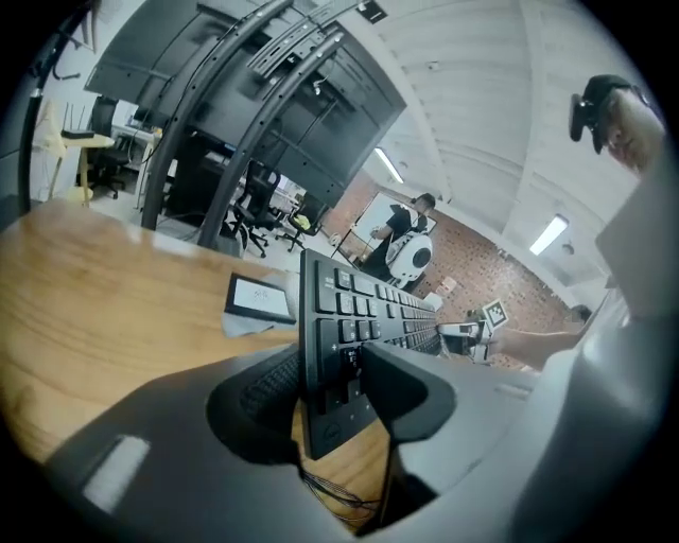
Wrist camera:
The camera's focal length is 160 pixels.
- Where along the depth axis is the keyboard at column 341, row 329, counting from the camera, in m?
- It's 0.101 meters away.
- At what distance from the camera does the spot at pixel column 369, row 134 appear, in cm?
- Looks like 56.8 centimeters.
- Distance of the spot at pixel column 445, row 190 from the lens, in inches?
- It's 115.6 inches away.
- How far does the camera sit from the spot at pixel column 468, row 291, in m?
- Close to 2.672 meters.
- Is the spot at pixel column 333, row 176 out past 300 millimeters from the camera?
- yes
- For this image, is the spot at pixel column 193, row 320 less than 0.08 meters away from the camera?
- no
